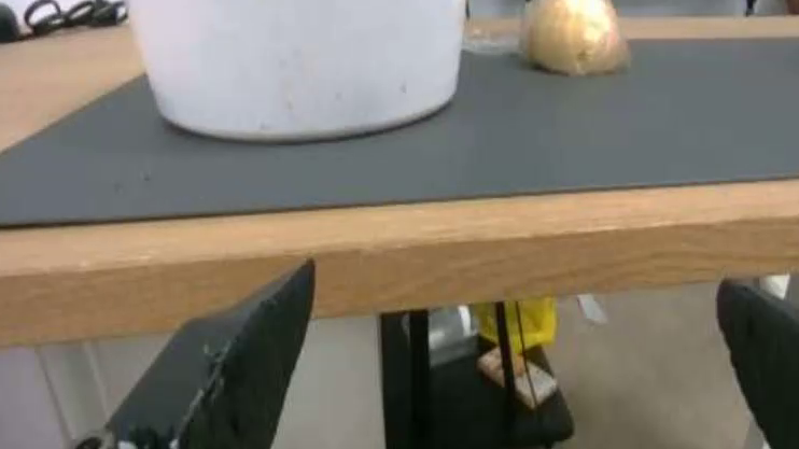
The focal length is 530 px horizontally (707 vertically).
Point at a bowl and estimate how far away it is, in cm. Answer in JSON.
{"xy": [292, 13], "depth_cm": 25.8}
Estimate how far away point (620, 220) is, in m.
0.230
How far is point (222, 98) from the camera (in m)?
0.277
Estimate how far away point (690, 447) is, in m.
1.292
